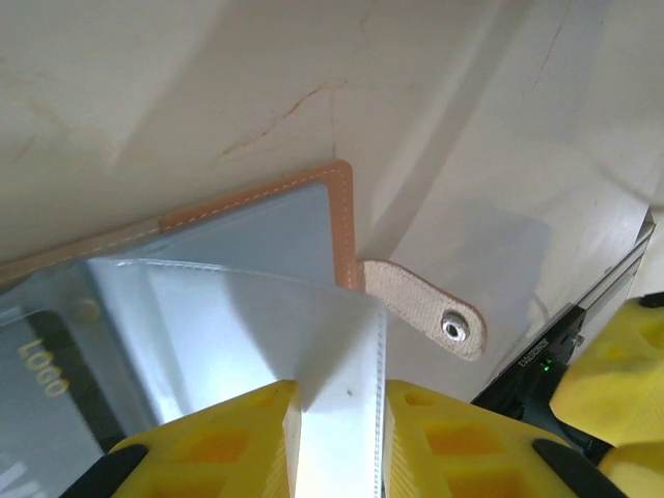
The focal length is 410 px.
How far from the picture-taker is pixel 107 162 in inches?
3.33

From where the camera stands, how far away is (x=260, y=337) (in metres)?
0.086

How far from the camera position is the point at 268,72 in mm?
101

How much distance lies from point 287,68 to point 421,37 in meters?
0.052

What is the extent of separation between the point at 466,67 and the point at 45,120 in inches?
5.27

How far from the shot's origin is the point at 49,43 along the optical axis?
2.82 inches

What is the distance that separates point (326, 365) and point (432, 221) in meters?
0.107

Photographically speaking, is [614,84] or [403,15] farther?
[614,84]

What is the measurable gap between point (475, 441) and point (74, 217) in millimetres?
90

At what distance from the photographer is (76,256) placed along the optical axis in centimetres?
8.5

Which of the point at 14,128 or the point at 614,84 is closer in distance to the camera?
the point at 14,128

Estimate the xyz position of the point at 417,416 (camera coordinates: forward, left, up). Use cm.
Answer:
(7.2, -1.5, -3.0)

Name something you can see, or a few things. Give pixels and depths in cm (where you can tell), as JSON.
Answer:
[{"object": "clear sleeve", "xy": [244, 311]}, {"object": "dark card", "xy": [36, 431], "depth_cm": 8.5}]

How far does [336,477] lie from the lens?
92 mm

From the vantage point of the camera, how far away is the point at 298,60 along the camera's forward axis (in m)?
0.105

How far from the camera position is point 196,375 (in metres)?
0.097

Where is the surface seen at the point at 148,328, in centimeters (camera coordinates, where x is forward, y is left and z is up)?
(9.3, 4.2, -1.8)

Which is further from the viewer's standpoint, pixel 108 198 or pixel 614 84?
pixel 614 84
